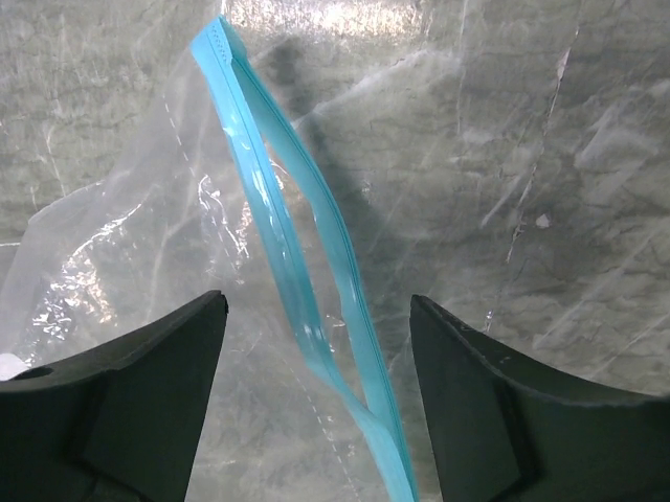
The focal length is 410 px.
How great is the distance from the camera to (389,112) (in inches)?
6.22

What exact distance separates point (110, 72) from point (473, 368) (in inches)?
7.48

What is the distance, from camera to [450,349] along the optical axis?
102 mm

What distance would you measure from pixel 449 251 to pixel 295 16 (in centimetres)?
11.1

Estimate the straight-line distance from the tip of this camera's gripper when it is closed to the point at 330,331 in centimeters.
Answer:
6.4

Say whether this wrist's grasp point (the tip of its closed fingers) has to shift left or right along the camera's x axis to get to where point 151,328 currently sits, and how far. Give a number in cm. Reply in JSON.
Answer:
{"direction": "left", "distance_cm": 4.1}

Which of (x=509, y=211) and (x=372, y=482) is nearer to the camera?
(x=509, y=211)

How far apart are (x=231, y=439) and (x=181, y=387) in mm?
179

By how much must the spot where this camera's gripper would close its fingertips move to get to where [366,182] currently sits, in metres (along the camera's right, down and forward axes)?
(0.020, -0.047, 0.023)

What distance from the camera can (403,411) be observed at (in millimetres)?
219

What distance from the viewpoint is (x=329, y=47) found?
0.154 meters

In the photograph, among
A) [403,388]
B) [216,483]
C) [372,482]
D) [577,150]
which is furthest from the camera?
[216,483]

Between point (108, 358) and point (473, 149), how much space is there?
0.453 ft

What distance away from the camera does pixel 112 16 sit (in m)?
0.169

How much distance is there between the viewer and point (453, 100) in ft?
0.495

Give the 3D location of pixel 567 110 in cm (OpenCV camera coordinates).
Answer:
(8.3, -5.1, 14.3)

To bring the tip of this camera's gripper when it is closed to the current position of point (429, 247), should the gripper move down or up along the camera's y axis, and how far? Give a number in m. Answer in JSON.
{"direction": "up", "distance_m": 0.020}

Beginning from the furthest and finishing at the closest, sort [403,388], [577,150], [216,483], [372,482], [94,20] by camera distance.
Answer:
[216,483] → [372,482] → [403,388] → [94,20] → [577,150]

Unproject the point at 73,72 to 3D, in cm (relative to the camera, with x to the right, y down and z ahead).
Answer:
(-11.8, -8.2, 18.4)

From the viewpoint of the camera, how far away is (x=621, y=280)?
163 mm

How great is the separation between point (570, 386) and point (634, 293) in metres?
0.122

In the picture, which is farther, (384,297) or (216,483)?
(216,483)

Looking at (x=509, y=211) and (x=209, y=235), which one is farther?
(x=209, y=235)

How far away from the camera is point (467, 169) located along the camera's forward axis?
0.160 metres

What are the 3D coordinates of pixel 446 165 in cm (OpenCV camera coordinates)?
(4.4, -3.5, 16.1)

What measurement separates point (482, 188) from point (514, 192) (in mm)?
12

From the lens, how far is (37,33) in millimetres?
180
